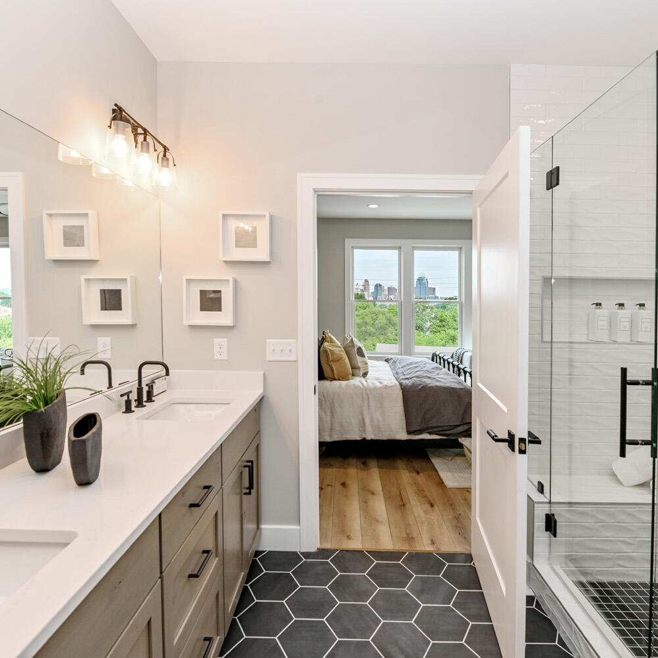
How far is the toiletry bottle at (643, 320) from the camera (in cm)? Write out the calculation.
Endpoints: (642, 302), (642, 342)
Actual size ≈ 22.2 cm
Size in pixels = 342 − 302 = 40 px
Focal length ≈ 410 px
Distance = focal length × actual size ÷ size in pixels = 410 × 22.2 ÷ 40 = 227.6 cm
